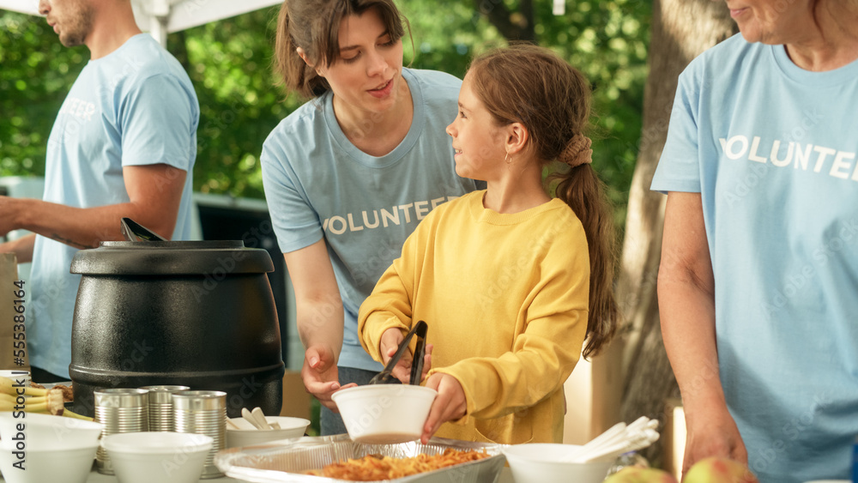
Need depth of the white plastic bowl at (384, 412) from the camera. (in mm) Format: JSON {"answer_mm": 1601}
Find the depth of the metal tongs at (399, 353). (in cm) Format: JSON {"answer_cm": 178.4}
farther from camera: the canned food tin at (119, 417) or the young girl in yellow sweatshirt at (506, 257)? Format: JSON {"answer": "young girl in yellow sweatshirt"}
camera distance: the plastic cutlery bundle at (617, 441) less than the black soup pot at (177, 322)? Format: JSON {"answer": true}
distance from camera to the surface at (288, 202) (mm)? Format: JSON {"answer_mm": 2372}
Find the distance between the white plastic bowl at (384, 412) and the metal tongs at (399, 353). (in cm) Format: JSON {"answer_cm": 19.3}
